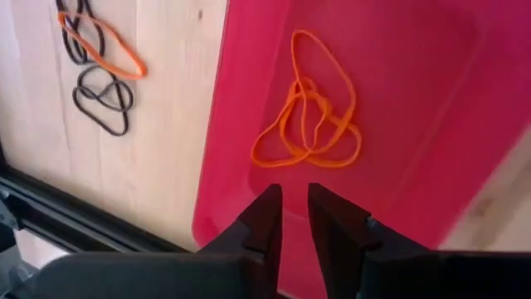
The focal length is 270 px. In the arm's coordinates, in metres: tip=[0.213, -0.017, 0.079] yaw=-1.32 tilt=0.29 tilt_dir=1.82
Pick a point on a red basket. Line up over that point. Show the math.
Red basket: at (415, 108)
Where the gripper would land: (319, 137)
Error right in the image ≈ 0.058 m
Error up in the image ≈ 0.024 m
Image right, in the arm's axes = (cos(yaw), sin(yaw)) = (cos(-1.32), sin(-1.32)) = (0.248, -0.969)
Image up, in the arm's axes = (-sin(yaw), cos(yaw)) = (0.969, 0.248)
Move = error right × image right + error up × image up = 0.058 × (0.248, -0.969) + 0.024 × (0.969, 0.248) = (0.038, -0.050) m
Target = tip + move = (0.213, -0.017) + (0.038, -0.050) = (0.251, -0.067) m
Distance to move = √(0.038² + (-0.050)²) = 0.063 m
Lined up to begin with (within 0.02 m)? 0.063 ≥ 0.02, so no
